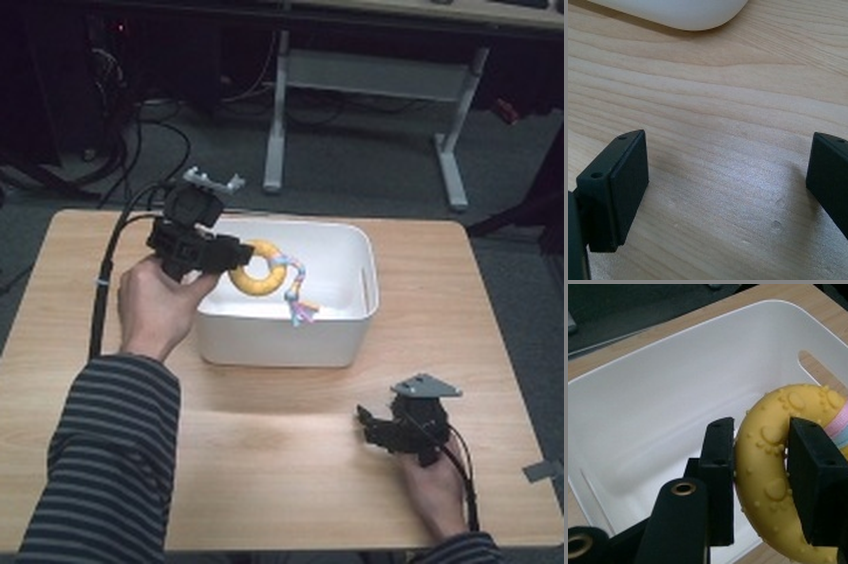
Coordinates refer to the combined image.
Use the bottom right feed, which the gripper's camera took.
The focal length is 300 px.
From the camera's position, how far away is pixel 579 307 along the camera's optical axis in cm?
138.3

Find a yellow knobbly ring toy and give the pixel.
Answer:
(768, 477)

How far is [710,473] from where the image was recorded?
78 mm

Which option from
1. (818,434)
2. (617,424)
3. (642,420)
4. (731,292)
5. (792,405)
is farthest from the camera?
(731,292)

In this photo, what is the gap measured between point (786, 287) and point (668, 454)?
39.5cm

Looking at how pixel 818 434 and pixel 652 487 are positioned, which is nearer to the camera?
pixel 818 434

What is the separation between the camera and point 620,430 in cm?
30.9

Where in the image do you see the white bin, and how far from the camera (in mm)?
(647, 405), 308 mm

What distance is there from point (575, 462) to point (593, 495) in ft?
0.100

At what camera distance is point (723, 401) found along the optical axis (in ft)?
1.269

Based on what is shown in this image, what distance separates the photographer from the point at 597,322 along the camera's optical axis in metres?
1.347

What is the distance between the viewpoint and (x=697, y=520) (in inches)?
2.42

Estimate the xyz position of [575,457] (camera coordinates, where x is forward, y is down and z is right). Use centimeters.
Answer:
(25.0, 2.7, -10.8)

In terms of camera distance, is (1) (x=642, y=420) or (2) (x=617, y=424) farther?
(1) (x=642, y=420)

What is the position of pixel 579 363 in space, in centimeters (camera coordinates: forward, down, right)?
(43.3, -8.6, -18.0)

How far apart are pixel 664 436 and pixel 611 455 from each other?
6.8 centimetres

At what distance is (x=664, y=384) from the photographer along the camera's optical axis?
0.989 ft

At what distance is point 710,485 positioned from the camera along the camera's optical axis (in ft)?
0.257

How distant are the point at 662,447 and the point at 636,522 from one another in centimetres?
8.9
